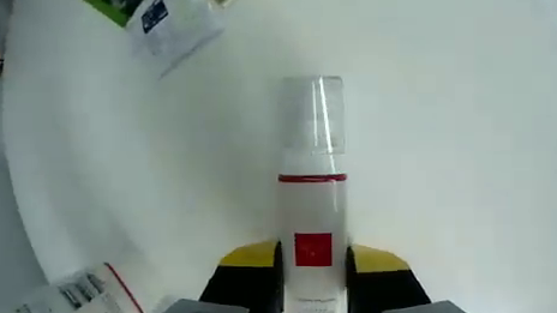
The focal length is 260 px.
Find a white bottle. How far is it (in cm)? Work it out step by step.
Position in the image: (311, 179)
Edge pixels: (277, 207), (345, 205)
Size in pixels = √((345 − 277)² + (207 − 205)²) = 68 px
Actual size ≈ 2.8 cm
Distance = focal length × actual size ÷ size in pixels = 260 × 2.8 ÷ 68 = 10.7 cm
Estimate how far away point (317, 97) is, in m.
0.11
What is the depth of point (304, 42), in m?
0.13
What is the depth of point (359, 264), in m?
0.09
